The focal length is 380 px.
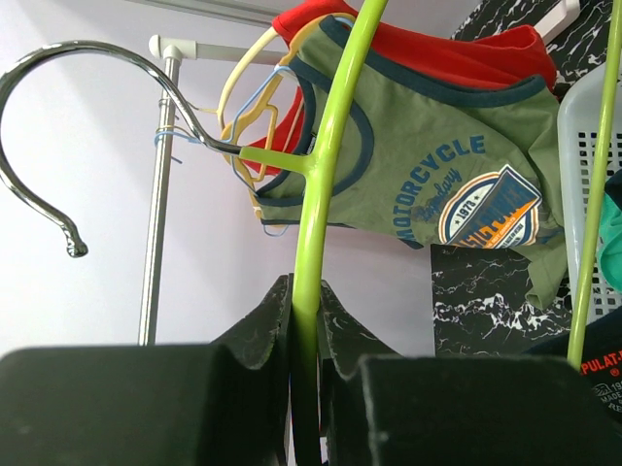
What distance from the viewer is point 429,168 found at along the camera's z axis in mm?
521

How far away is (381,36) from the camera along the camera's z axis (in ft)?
1.324

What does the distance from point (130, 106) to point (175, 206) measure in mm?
230

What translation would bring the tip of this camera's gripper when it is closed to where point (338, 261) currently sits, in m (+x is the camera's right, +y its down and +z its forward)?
(0.057, 0.033, 0.643)

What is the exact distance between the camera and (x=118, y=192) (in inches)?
28.32

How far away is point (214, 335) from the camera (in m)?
0.701

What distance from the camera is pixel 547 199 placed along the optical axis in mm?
467

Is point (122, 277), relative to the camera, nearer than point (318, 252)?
No

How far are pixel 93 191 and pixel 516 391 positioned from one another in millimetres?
808

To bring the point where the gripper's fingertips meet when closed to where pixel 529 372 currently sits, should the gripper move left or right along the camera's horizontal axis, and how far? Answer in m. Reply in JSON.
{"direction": "right", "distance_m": 0.021}

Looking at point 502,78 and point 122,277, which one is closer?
point 502,78

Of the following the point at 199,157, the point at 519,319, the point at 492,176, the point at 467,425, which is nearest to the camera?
the point at 467,425

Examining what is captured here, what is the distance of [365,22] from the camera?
12.4 cm

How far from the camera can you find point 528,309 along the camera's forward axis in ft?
1.873

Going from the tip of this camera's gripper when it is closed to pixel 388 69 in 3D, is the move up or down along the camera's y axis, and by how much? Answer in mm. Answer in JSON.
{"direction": "up", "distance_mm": 201}

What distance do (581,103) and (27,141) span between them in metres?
0.874

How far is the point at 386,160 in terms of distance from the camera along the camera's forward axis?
0.516 metres

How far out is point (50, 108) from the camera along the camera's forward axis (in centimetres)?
72.2

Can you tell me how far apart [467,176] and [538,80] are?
5.41 inches

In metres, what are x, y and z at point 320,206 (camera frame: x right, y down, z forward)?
(0.002, -0.009, 0.113)

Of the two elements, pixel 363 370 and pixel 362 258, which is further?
pixel 362 258

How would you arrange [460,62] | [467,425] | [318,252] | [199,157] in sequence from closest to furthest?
[467,425]
[318,252]
[460,62]
[199,157]

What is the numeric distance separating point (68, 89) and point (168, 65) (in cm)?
34.8

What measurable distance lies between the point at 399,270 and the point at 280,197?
0.355 m

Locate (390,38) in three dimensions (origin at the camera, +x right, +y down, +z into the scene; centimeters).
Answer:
(8.4, -21.6, 40.8)

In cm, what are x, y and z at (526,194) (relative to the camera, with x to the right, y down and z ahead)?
(27.0, -5.3, 47.4)

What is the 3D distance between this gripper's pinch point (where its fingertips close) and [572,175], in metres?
0.383
